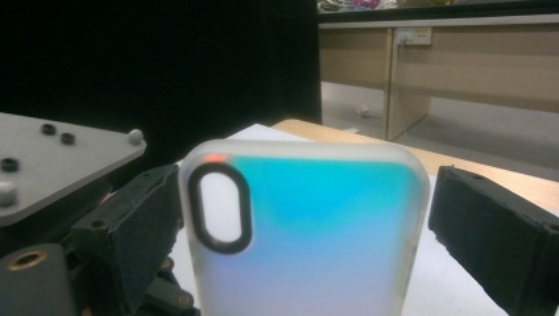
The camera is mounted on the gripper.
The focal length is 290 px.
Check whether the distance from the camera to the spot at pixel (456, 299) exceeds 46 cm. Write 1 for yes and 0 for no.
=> 0
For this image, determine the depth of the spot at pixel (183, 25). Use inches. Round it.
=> 47 in
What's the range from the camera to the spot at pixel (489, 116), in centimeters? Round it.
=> 199 cm
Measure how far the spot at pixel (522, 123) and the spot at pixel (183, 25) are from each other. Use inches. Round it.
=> 83 in
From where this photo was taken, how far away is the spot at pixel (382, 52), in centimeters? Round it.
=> 160 cm
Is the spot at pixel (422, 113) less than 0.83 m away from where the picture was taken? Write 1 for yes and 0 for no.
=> 0
